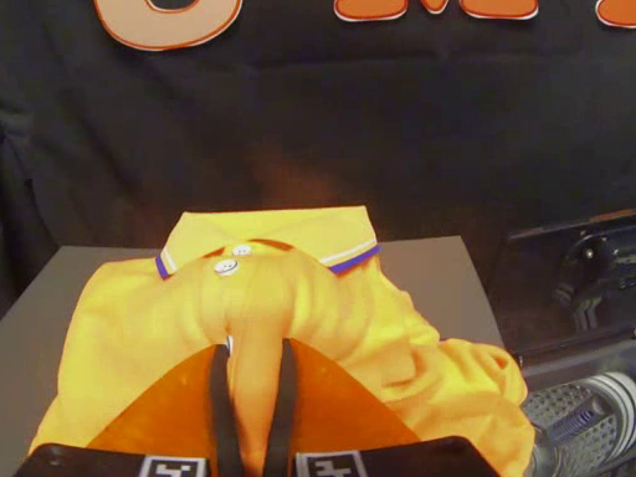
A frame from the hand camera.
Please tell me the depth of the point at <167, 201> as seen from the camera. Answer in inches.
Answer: approx. 30 inches
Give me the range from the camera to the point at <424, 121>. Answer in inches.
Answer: approx. 26 inches
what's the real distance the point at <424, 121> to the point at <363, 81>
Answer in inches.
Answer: approx. 5 inches
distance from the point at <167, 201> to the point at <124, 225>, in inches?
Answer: approx. 5 inches
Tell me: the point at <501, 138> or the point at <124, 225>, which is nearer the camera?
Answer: the point at <501, 138>
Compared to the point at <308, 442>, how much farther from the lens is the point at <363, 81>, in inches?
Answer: approx. 21 inches
